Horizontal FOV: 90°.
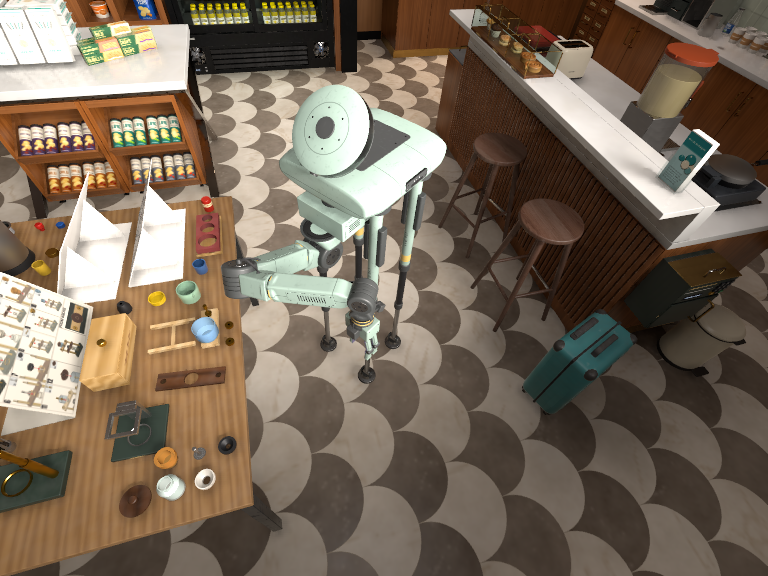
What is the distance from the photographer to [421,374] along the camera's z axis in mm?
2194

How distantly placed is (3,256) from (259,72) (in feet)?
12.22

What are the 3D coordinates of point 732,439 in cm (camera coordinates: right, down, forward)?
(187.1, 81.3, 206.8)

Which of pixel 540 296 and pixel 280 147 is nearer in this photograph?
pixel 540 296

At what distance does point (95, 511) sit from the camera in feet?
3.37

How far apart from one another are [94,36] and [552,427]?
3572mm

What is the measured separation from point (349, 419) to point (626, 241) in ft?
5.38

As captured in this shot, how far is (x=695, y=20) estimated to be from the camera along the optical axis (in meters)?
3.50

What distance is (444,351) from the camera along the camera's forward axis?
7.525ft

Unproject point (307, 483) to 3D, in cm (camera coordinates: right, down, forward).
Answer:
(-36.1, 92.2, 181.7)

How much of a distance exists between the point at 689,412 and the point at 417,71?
429.0cm

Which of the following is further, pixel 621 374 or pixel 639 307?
pixel 621 374

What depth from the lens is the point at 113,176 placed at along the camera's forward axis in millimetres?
2817

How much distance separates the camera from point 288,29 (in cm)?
404.1

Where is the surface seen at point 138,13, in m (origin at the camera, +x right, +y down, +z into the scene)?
(-2.318, -2.592, 3.637)

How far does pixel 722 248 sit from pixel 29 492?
278.9 cm

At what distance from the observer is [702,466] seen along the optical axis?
1972 millimetres

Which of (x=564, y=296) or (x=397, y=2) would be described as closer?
(x=564, y=296)

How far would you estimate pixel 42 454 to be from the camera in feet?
3.62

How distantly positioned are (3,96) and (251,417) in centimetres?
231.8

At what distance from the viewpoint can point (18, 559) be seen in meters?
0.96

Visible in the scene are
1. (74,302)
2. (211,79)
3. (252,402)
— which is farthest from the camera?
(211,79)

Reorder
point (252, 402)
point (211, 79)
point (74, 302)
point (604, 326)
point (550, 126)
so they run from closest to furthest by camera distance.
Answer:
1. point (74, 302)
2. point (604, 326)
3. point (252, 402)
4. point (550, 126)
5. point (211, 79)
